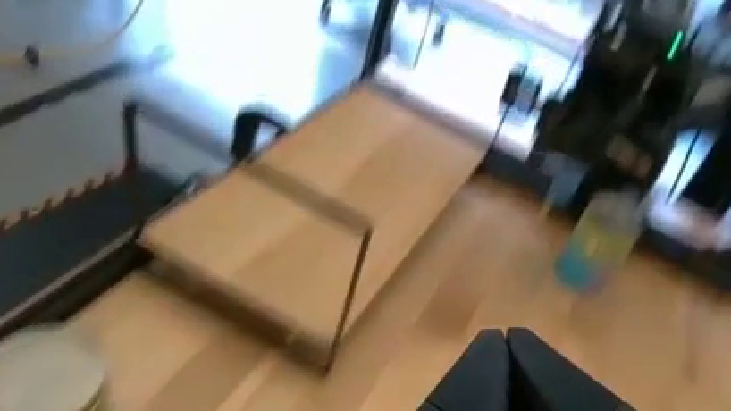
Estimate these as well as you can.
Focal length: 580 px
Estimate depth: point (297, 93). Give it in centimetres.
255.7 centimetres

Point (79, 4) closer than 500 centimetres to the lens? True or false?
True

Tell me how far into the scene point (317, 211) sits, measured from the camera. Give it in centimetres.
60.8 centimetres

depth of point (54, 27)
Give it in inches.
97.7 inches

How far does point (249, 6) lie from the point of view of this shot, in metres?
3.077 metres

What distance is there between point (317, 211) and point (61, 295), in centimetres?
23.5 centimetres

